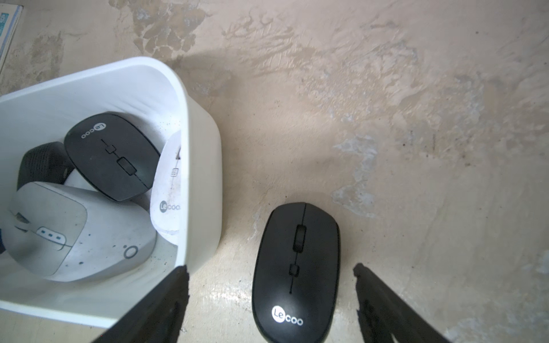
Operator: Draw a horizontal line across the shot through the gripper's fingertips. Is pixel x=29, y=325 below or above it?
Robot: below
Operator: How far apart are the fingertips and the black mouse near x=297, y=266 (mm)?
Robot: 41 millimeters
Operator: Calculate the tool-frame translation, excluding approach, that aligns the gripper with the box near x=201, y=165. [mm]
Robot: left 50 millimeters; up 30 millimeters
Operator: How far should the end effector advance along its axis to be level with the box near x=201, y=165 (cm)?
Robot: 5.8 centimeters
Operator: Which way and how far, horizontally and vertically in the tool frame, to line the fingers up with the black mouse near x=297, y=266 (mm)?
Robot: right 17 millimeters; down 26 millimeters
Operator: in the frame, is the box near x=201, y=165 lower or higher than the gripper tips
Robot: higher
